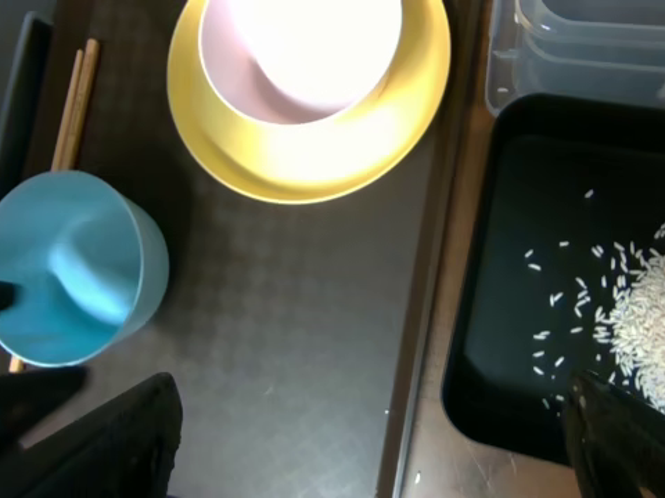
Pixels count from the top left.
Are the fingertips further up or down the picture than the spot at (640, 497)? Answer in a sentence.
In the picture, the fingertips appear further up.
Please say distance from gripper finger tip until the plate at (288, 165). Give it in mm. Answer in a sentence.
The gap between the jaw tips and the plate at (288, 165) is about 227 mm.
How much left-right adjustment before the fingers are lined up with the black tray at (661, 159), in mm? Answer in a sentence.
The lateral shift required before the jaws line up with the black tray is 174 mm to the right.
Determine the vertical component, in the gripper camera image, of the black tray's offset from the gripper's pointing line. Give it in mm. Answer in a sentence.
To bring the jaws onto the black tray vertically in the wrist view, the gripper should travel 9 mm up.
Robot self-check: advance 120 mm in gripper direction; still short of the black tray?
Yes
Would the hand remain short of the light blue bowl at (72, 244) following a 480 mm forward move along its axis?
No
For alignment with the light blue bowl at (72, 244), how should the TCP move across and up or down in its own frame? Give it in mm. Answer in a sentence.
To center the light blue bowl at (72, 244) on the tool axis, the gripper moves 212 mm to the left and 61 mm down.
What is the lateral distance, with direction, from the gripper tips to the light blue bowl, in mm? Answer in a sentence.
The arm's lateral step to align the jaws with the light blue bowl is 212 mm to the left.
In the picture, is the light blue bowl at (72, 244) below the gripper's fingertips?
No.
